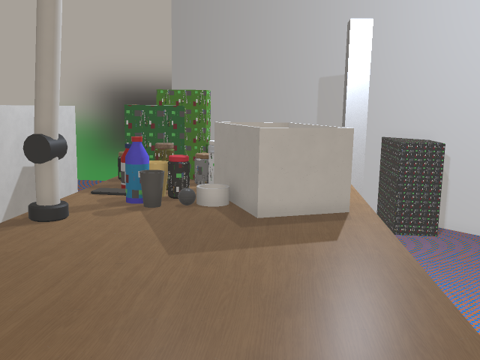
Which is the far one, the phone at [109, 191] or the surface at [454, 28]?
the surface at [454, 28]
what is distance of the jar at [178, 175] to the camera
1.34 metres
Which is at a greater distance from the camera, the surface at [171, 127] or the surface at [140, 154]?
the surface at [171, 127]
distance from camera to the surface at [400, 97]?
4.25 metres
